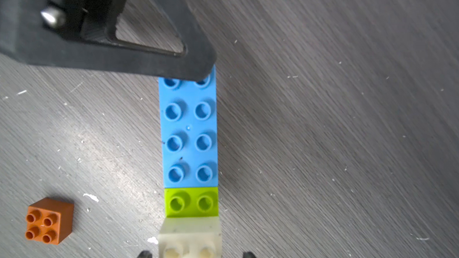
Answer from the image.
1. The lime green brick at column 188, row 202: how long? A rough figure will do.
3 cm
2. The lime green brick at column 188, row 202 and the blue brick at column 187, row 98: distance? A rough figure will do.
5 cm
